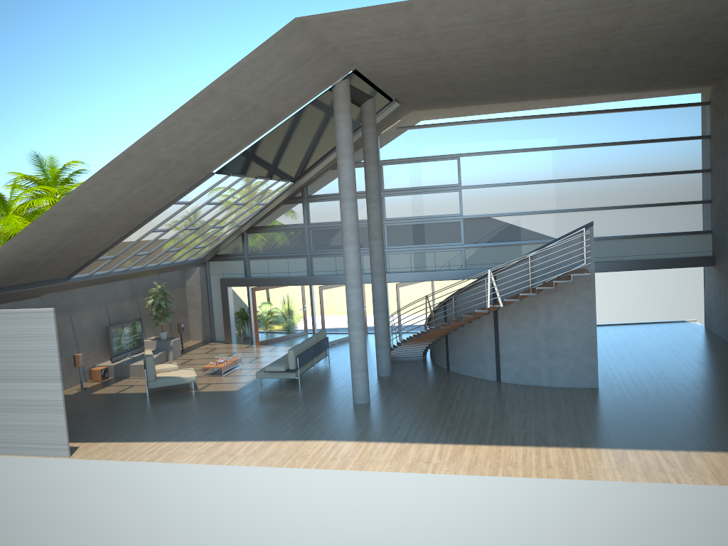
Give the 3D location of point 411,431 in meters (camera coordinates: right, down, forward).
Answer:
(0.88, 2.96, 11.74)

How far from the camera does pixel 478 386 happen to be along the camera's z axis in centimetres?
1451

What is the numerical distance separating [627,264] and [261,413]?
1159cm

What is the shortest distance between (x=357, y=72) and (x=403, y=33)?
8.53ft

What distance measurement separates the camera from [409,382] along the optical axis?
1527cm

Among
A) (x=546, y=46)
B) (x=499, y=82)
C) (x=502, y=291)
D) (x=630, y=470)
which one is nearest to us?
(x=630, y=470)

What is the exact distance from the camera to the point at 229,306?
853 inches

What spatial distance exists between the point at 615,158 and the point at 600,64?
16.5 feet

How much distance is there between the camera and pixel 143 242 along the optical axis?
1602 cm

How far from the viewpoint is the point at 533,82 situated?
15.8 metres

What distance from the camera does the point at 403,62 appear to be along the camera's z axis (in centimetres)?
1289

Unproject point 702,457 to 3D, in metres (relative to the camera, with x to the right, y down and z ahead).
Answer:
(5.23, 2.85, 9.74)

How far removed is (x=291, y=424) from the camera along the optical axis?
12613mm

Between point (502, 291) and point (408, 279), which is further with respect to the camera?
point (408, 279)

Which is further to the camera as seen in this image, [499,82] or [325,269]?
[325,269]

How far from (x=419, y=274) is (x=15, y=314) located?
11.2 m

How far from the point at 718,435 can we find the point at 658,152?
1039 centimetres

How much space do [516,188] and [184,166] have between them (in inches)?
402

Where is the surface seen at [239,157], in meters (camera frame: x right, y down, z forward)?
(-2.76, -2.57, 14.03)

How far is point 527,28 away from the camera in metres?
11.0

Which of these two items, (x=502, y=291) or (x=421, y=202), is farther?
(x=421, y=202)

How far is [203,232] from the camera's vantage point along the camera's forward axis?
18.4 metres

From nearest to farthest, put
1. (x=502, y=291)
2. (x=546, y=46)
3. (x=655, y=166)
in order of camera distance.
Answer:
(x=546, y=46), (x=502, y=291), (x=655, y=166)
